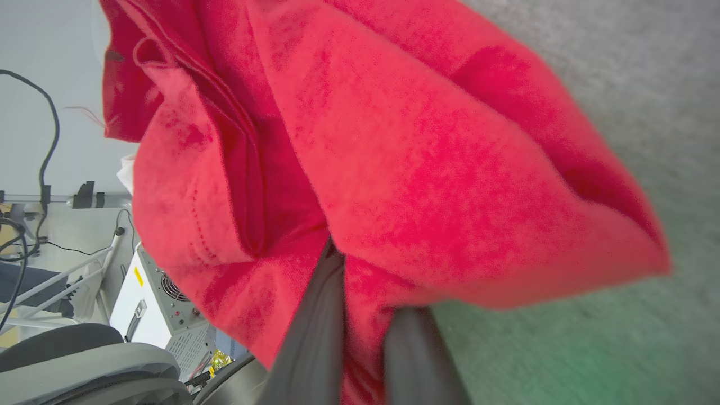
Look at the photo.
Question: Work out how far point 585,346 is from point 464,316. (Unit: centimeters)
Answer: 3.3

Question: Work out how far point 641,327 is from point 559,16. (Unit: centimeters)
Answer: 8.5

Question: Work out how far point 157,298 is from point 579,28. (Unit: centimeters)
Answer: 117.3

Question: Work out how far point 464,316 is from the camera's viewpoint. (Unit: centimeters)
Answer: 9.0

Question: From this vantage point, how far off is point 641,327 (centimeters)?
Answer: 6.7

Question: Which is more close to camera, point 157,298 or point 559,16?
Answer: point 559,16

